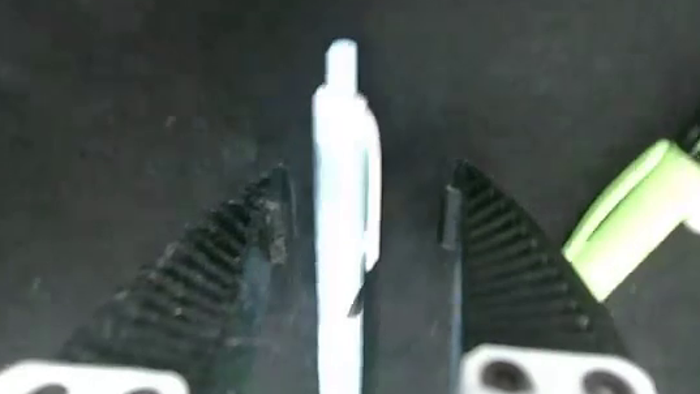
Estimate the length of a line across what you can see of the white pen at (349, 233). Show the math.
Physical span ≈ 1.7 cm
Edge pixels: (314, 234), (379, 233)
Apparent span = √((379 − 314)² + (234 − 233)²) = 65 px
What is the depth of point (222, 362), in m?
0.09
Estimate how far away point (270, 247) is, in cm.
12.6
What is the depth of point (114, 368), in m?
0.08
